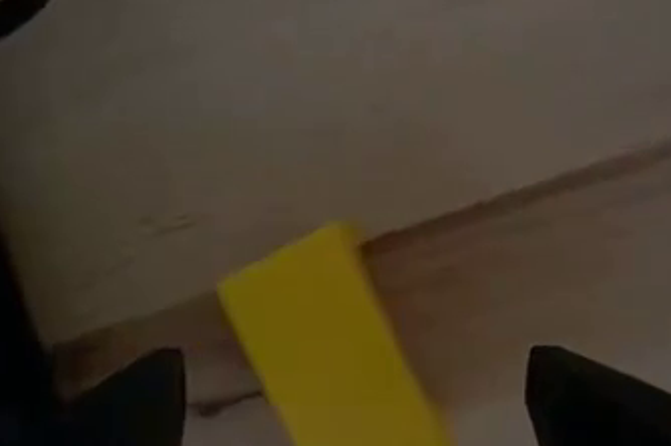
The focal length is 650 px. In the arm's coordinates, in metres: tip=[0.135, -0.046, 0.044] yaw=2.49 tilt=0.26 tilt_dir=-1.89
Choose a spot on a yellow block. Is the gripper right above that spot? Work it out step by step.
Yellow block: pixel (344, 392)
Spot straight below the gripper: (361, 336)
Error right in the picture ≈ -0.003 m
Error up in the picture ≈ -0.012 m
Picture right, in the arm's axes = (cos(yaw), sin(yaw)) = (cos(2.49), sin(2.49)) = (-0.795, 0.606)
Picture up, in the arm's axes = (-sin(yaw), cos(yaw)) = (-0.606, -0.795)
Move = error right * picture right + error up * picture up = -0.003 * (-0.795, 0.606) + (-0.012) * (-0.606, -0.795) = (0.010, 0.008) m
New position = tip + move = (0.135, -0.046) + (0.010, 0.008) = (0.145, -0.038) m
Distance to move = sqrt(0.010^2 + 0.008^2) = 0.013 m
Lined up (within 0.02 m)? 0.013 < 0.02, so yes
